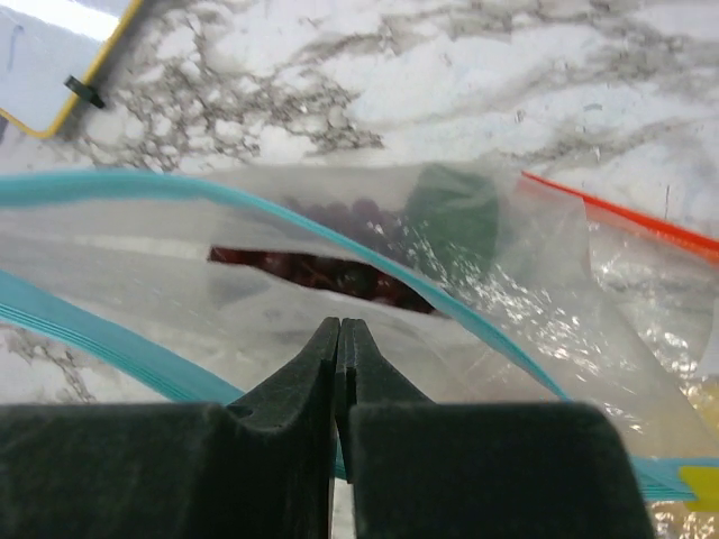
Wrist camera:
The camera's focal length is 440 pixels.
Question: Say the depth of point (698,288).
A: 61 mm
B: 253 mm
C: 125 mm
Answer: B: 253 mm

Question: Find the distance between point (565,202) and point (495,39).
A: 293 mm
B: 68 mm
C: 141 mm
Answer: C: 141 mm

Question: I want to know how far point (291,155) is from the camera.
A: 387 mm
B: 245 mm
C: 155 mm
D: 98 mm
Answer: A: 387 mm

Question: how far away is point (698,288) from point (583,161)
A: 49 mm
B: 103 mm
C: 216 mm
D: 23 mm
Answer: B: 103 mm

